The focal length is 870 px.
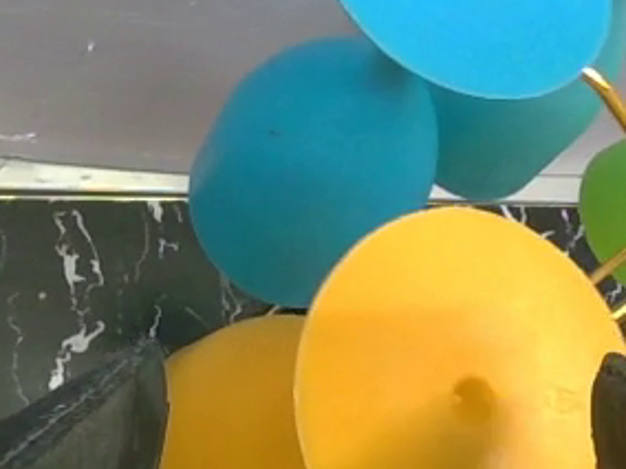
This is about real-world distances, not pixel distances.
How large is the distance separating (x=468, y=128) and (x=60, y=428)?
249 millimetres

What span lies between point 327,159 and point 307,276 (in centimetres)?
5.2

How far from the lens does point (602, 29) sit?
0.20 m

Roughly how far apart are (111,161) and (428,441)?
1.179ft

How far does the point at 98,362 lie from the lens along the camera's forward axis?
0.45 metres

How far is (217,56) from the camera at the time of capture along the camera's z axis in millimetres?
420

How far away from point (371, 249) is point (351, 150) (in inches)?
4.03

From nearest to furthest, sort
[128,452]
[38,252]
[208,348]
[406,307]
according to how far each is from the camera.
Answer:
[128,452] < [406,307] < [208,348] < [38,252]

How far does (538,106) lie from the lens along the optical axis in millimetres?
318

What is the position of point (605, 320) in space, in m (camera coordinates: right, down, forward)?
(0.061, 0.018, 0.177)

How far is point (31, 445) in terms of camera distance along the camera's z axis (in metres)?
0.10

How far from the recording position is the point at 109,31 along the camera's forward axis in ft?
1.29

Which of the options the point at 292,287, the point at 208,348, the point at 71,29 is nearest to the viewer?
the point at 208,348

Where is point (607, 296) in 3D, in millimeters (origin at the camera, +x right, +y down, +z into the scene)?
(195, 41, 559)

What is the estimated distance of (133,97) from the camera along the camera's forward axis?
44.4cm

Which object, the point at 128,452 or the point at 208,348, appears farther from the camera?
the point at 208,348

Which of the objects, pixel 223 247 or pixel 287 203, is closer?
pixel 287 203

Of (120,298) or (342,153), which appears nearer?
(342,153)

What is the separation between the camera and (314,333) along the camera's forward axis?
0.503ft

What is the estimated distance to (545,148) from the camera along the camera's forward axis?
1.150 ft

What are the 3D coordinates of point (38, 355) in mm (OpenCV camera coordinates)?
(-135, 60, 437)

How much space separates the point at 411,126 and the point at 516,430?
126mm

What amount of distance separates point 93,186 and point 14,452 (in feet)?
1.29
